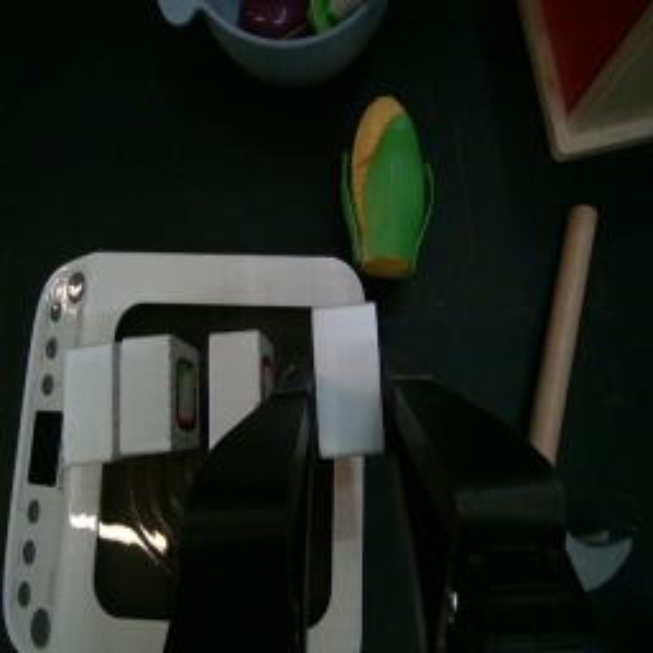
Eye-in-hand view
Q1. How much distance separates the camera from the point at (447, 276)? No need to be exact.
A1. Looks like 23 cm.

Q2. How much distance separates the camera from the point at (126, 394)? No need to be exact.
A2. Looks like 16 cm.

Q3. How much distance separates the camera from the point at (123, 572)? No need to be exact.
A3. Looks like 20 cm.

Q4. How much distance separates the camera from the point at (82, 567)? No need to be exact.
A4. Looks like 20 cm.

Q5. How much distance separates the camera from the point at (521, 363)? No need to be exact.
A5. Looks like 23 cm.

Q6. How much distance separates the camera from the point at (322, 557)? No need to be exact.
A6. Looks like 19 cm.

